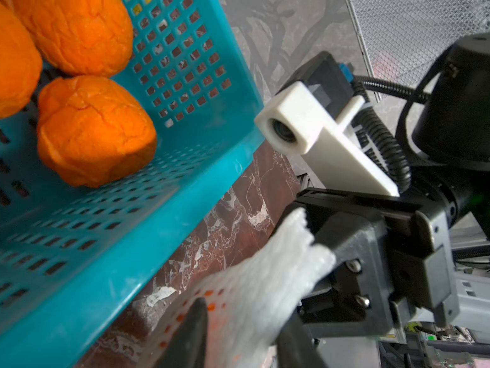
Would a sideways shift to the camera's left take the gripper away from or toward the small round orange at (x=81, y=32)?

toward

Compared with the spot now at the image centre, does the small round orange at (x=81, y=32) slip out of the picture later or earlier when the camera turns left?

later

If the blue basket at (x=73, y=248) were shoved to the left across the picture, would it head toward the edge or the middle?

the edge

